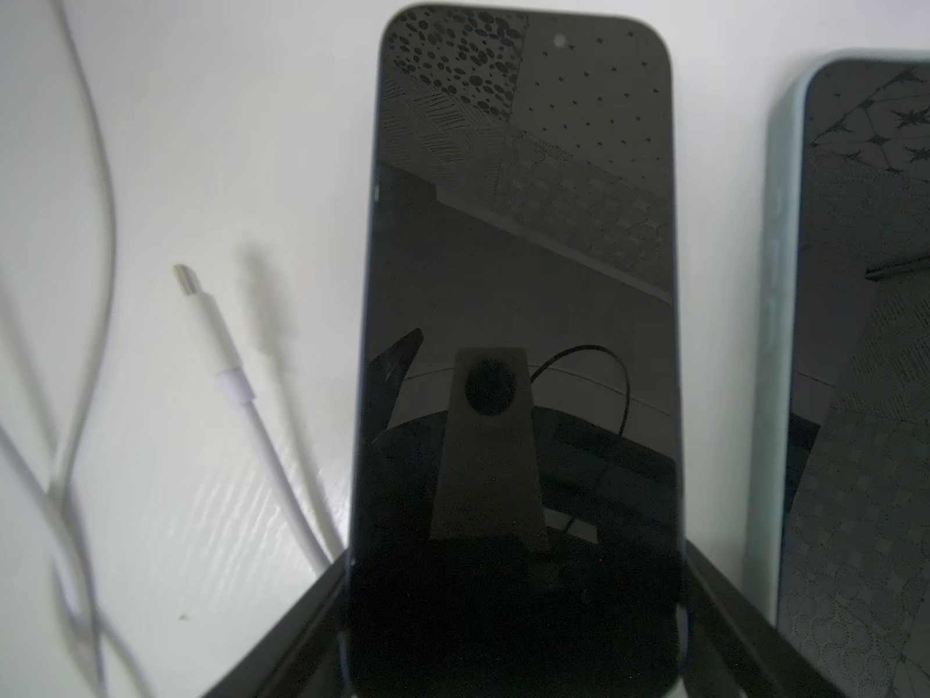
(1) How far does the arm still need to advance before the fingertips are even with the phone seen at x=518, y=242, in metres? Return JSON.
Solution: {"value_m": 0.032}
